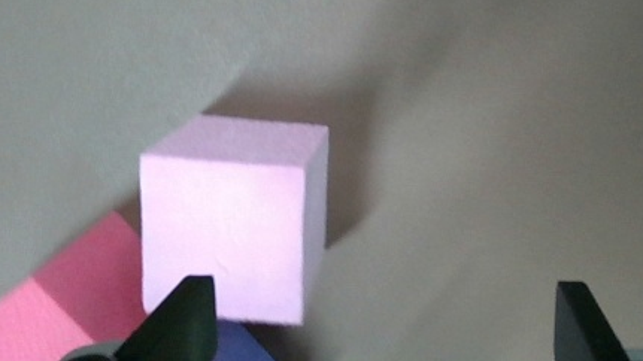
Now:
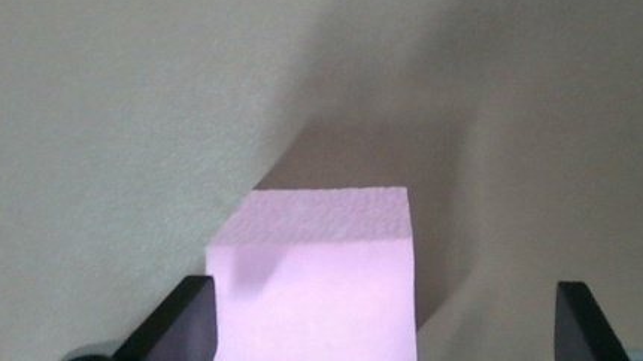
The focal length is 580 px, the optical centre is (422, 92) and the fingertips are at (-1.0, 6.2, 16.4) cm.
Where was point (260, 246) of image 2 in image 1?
[184, 159]
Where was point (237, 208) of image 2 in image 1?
[182, 126]
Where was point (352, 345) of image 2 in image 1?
[251, 245]
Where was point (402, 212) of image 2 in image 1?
[311, 146]
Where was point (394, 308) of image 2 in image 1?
[286, 221]
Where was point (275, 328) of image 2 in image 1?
[191, 224]
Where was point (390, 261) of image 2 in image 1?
[286, 184]
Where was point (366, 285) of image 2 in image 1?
[265, 201]
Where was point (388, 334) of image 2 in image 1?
[280, 241]
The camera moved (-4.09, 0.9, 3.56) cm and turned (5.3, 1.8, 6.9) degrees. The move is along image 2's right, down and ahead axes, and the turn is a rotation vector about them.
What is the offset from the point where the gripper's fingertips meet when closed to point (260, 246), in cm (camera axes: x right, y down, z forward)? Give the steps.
Same point in image 1: (184, 159)
Lens distortion: small
Without the rotation = (184, 159) rotated by (-5.3, -1.8, -6.9) degrees = (171, 246)
Disparity in x = 171 − 260 = -89 px
Pixels from centre = 171 − 422 = -251 px
Depth = (focal length × move right − pixels from centre × move ahead) / disparity = (580 × (-4.09) − (-251) × 3.56) / (-89) = (-2372.2 − (-893.56)) / (-89) = -1478.64 / (-89) = 16.6 cm
Right of the camera = (x − centre x) × depth / focal length = (260 − 422) × 16.6 / 580 = -4.6 cm
Down from the camera = (y − centre y) × depth / focal length = (246 − 92) × 16.6 / 580 = 4.4 cm
Offset = (right, down, depth) − fingertips = (-4.6, 4.4, 16.6) − (-1.0, 6.2, 16.4) = (-3.6, -1.8, 0.2) cm
Between the fingers? no
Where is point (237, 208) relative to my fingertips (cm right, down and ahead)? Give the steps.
Same point in image 1: (182, 126)
Lens distortion: small
Without the rotation = (182, 126) rotated by (-5.3, -1.8, -6.9) degrees = (167, 212)
Disparity in x = 167 − 237 = -70 px
Pixels from centre = 167 − 422 = -255 px
Depth = (focal length × move right − pixels from centre × move ahead) / disparity = (580 × (-4.09) − (-255) × 3.56) / (-70) = (-2372.2 − (-907.8)) / (-70) = -1464.4 / (-70) = 20.9 cm
Right of the camera = (x − centre x) × depth / focal length = (237 − 422) × 20.9 / 580 = -6.7 cm
Down from the camera = (y − centre y) × depth / focal length = (208 − 92) × 20.9 / 580 = 4.2 cm
Offset = (right, down, depth) − fingertips = (-6.7, 4.2, 20.9) − (-1.0, 6.2, 16.4) = (-5.7, -2.0, 4.5) cm
Between the fingers? no
